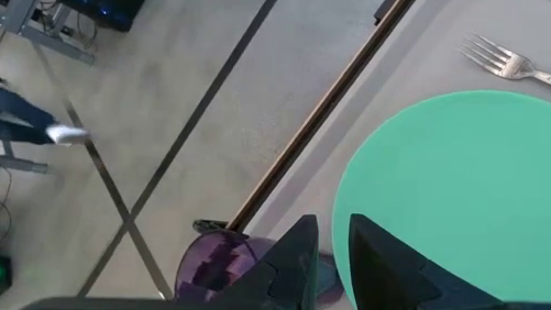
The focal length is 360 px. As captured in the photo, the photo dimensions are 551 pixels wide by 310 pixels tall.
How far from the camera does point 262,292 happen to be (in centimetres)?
6.0

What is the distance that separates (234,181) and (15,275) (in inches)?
98.14

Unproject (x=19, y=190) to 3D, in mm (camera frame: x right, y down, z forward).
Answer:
(-2325, 330, 3338)

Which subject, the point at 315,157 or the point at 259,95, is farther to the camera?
the point at 259,95

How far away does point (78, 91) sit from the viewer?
2982 mm

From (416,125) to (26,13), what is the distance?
2.79 m

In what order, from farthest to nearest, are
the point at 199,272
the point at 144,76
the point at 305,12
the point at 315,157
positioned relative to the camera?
the point at 144,76 > the point at 305,12 > the point at 315,157 > the point at 199,272

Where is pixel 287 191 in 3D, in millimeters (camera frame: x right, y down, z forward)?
(15, 44, 425)

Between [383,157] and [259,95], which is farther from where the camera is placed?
[259,95]

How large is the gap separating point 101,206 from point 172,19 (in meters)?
1.31

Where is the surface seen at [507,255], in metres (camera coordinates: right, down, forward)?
(0.198, 0.086, 0.287)

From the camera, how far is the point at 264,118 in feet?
5.56

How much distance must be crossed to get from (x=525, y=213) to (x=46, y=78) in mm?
3976

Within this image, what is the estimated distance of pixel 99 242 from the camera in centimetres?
236.6

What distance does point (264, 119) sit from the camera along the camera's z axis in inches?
66.74

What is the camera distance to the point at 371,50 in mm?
396

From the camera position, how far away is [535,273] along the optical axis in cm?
27.2

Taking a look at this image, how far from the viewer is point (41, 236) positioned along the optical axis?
2.89m

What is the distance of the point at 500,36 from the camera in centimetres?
33.3

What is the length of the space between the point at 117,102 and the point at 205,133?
3.295 feet

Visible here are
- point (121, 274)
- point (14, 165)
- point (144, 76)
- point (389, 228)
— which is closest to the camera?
point (389, 228)

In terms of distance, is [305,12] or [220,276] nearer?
[220,276]

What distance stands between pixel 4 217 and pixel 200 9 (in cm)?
279.6
